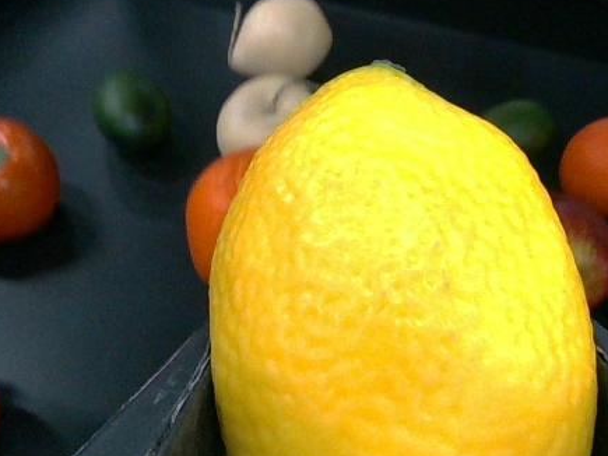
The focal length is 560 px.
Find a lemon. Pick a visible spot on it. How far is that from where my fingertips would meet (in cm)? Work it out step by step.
Where the fingertips would meet: at (394, 334), depth ≈ 10.0 cm
Lemon: at (404, 350), depth ≈ 6.6 cm
Forward = object depth - fingertip depth = 6.6 - 10.0 = -3.4 cm
Right of the fingertips ≈ -0.1 cm
Down from the fingertips ≈ -0.6 cm
Distance = √(forward² + right² + down²) = √((-3.4)² + (-0.1)² + (-0.6)²) = 3.5 cm
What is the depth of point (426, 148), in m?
0.08
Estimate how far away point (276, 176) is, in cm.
8.0
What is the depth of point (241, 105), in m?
0.44
